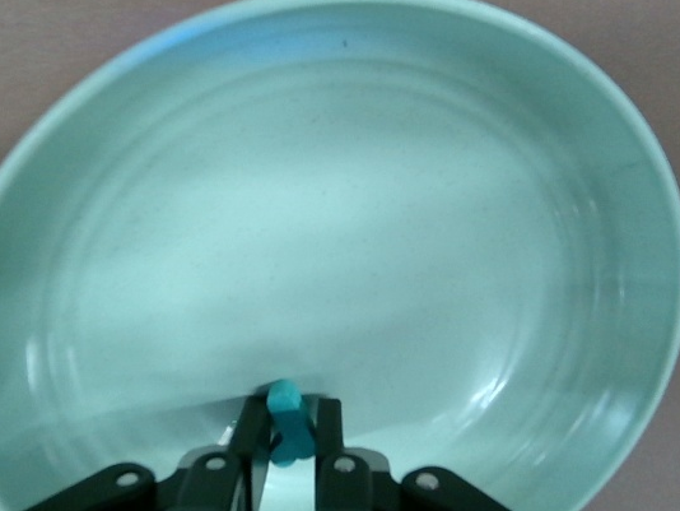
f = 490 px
Guess how far the green plate at pixel (x=325, y=196) is from the lens. (Use "NOT_FOUND" if it's out of view.)

135 millimetres

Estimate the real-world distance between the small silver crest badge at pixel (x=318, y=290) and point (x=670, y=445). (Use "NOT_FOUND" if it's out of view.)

NOT_FOUND

